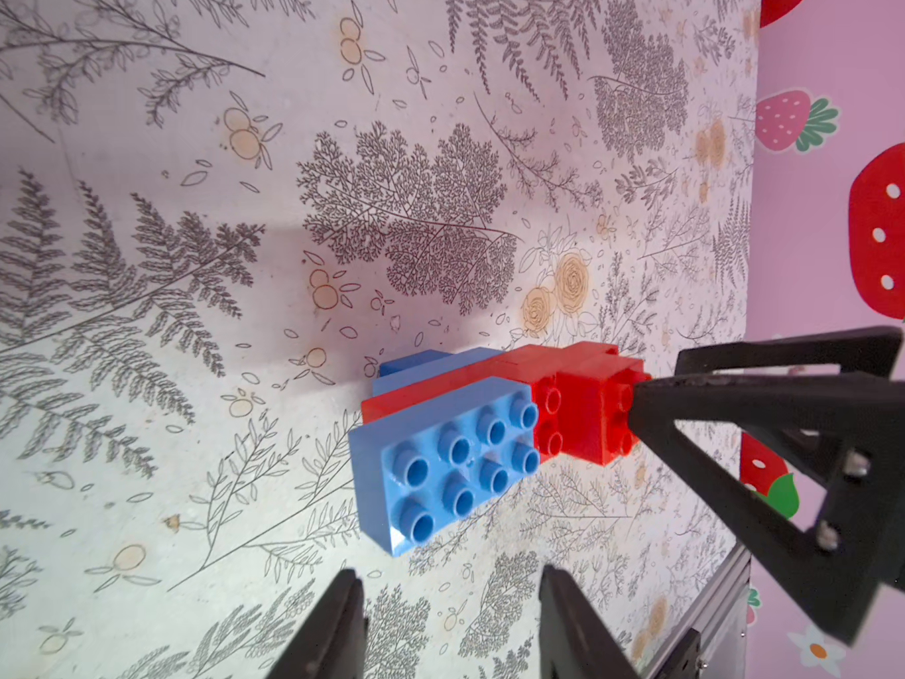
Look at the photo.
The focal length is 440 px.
Input: What is the fingertip distance to the long blue brick at (451, 471)? Give it in centimetres.
Output: 4.1 centimetres.
